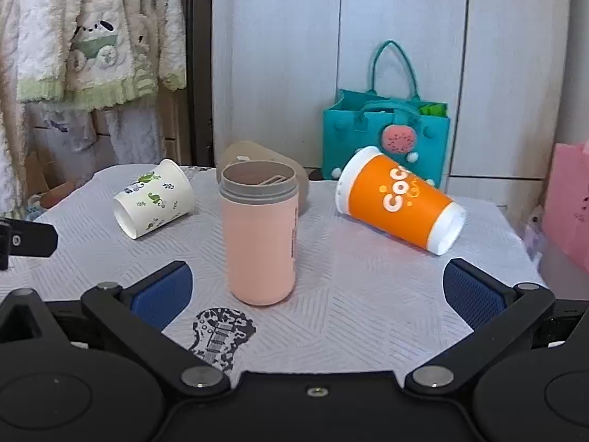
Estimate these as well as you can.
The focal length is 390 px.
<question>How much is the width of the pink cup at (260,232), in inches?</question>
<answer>2.2</answer>
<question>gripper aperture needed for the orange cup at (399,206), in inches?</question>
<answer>2.9</answer>
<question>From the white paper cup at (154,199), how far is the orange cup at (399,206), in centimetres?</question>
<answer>26.7</answer>
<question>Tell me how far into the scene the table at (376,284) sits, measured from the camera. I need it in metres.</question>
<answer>0.360</answer>
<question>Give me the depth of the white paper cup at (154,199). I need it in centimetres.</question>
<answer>40.1</answer>
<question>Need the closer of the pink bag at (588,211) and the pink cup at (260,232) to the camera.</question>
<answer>pink cup</answer>
